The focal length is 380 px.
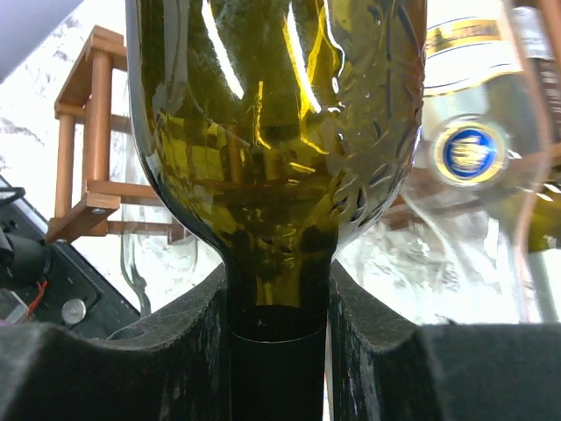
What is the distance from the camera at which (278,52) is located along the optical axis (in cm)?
7.6

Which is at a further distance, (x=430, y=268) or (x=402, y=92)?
(x=430, y=268)

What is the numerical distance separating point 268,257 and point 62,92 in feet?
1.043

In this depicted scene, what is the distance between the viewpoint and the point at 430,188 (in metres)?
0.198

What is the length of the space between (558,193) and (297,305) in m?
0.259

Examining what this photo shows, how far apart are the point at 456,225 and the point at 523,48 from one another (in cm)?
10.3

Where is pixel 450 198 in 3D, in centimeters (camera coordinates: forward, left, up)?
(19.3, -8.8, 0.6)

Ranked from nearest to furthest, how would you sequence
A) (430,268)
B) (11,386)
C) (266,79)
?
(11,386)
(266,79)
(430,268)

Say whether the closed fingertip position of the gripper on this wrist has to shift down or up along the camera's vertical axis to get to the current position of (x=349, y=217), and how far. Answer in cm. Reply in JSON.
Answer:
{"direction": "up", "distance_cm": 1.8}

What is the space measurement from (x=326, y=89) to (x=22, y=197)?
1.856 ft

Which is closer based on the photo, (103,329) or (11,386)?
(11,386)

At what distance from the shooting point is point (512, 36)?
0.194 meters

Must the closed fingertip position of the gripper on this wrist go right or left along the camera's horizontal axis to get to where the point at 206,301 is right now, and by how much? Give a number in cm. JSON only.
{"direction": "left", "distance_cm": 2.0}

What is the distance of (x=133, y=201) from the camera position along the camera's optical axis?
0.852ft

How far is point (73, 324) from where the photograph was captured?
462mm

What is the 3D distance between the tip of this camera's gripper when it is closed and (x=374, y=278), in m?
0.308

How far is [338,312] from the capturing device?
8.9 cm

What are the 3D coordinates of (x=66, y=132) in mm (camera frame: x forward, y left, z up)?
(341, 188, 68)

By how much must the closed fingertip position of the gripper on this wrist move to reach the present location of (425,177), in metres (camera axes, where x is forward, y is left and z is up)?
(0.048, -0.075, 0.037)

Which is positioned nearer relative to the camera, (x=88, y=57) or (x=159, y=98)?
(x=159, y=98)

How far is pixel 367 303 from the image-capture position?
9.2cm

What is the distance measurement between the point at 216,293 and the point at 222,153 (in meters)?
0.039

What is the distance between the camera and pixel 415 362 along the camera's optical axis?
0.134 feet

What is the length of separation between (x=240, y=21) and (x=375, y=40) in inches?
1.14

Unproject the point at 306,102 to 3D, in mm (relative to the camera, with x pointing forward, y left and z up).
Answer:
(79, -5, 22)

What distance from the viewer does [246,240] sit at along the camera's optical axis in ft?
0.310

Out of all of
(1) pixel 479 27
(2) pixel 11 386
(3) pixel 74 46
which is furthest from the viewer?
(3) pixel 74 46
